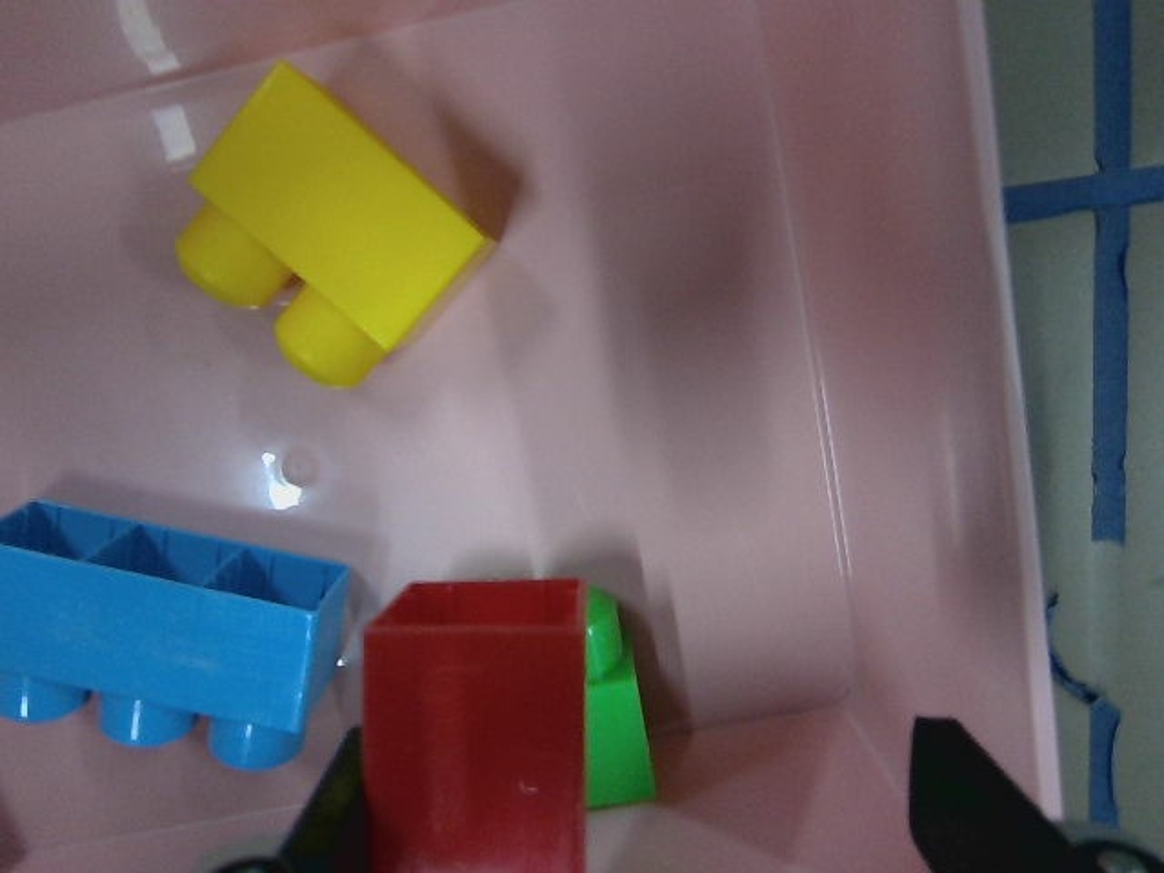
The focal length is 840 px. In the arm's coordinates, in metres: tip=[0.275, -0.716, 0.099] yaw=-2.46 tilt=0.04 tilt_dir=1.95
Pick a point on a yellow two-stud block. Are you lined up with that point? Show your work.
Yellow two-stud block: pixel (313, 200)
Spot straight below the gripper: (630, 587)
Error right in the image ≈ -0.078 m
Error up in the image ≈ 0.111 m
Image right, in the arm's axes = (cos(yaw), sin(yaw)) = (cos(-2.46), sin(-2.46)) = (-0.777, -0.630)
Image up, in the arm's axes = (-sin(yaw), cos(yaw)) = (0.630, -0.777)
Move = error right * image right + error up * image up = -0.078 * (-0.777, -0.630) + 0.111 * (0.630, -0.777) = (0.131, -0.037) m
New position = tip + move = (0.275, -0.716) + (0.131, -0.037) = (0.406, -0.753) m
Length of the move = sqrt(0.131^2 + (-0.037)^2) = 0.136 m
Lined up (within 0.02 m)? 0.136 >= 0.02, so no
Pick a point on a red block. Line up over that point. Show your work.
Red block: pixel (475, 664)
Spot straight below the gripper: (630, 587)
Error right in the image ≈ -0.027 m
Error up in the image ≈ 0.028 m (measured parallel to the ground, though from here the point appears below the landing spot)
Image right, in the arm's axes = (cos(yaw), sin(yaw)) = (cos(-2.46), sin(-2.46)) = (-0.777, -0.630)
Image up, in the arm's axes = (-sin(yaw), cos(yaw)) = (0.630, -0.777)
Move = error right * image right + error up * image up = -0.027 * (-0.777, -0.630) + 0.028 * (0.630, -0.777) = (0.039, -0.005) m
New position = tip + move = (0.275, -0.716) + (0.039, -0.005) = (0.314, -0.721) m
Length of the move = sqrt(0.039^2 + (-0.005)^2) = 0.039 m
Lined up already (within 0.02 m)? 0.039 >= 0.02, so no
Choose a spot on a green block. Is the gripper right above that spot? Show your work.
Green block: pixel (621, 773)
Spot straight below the gripper: (630, 587)
Error right in the image ≈ -0.004 m
Error up in the image ≈ -0.046 m
Image right, in the arm's axes = (cos(yaw), sin(yaw)) = (cos(-2.46), sin(-2.46)) = (-0.777, -0.630)
Image up, in the arm's axes = (-sin(yaw), cos(yaw)) = (0.630, -0.777)
Move = error right * image right + error up * image up = -0.004 * (-0.777, -0.630) + (-0.046) * (0.630, -0.777) = (-0.026, 0.038) m
New position = tip + move = (0.275, -0.716) + (-0.026, 0.038) = (0.249, -0.678) m
Length of the move = sqrt((-0.026)^2 + 0.038^2) = 0.046 m
Lined up (within 0.02 m)? 0.046 >= 0.02, so no
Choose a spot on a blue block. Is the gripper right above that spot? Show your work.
Blue block: pixel (179, 626)
Spot straight below the gripper: (630, 587)
Error right in the image ≈ -0.120 m
Error up in the image ≈ 0.001 m
Image right, in the arm's axes = (cos(yaw), sin(yaw)) = (cos(-2.46), sin(-2.46)) = (-0.777, -0.630)
Image up, in the arm's axes = (-sin(yaw), cos(yaw)) = (0.630, -0.777)
Move = error right * image right + error up * image up = -0.120 * (-0.777, -0.630) + 0.001 * (0.630, -0.777) = (0.094, 0.075) m
New position = tip + move = (0.275, -0.716) + (0.094, 0.075) = (0.369, -0.641) m
Length of the move = sqrt(0.094^2 + 0.075^2) = 0.120 m
Lined up (within 0.02 m)? 0.120 >= 0.02, so no
